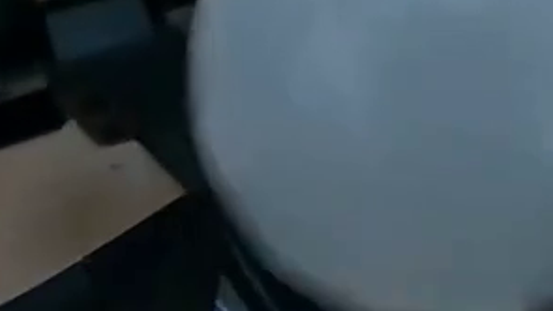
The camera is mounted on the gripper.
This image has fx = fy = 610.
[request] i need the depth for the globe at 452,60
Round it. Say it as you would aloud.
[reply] six centimetres
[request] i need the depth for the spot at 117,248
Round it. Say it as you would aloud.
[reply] eight centimetres
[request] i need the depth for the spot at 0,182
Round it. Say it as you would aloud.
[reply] twenty centimetres
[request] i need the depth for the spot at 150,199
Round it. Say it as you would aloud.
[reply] twenty centimetres
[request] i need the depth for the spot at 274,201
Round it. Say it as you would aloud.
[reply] seven centimetres
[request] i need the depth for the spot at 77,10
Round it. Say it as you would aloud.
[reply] thirteen centimetres
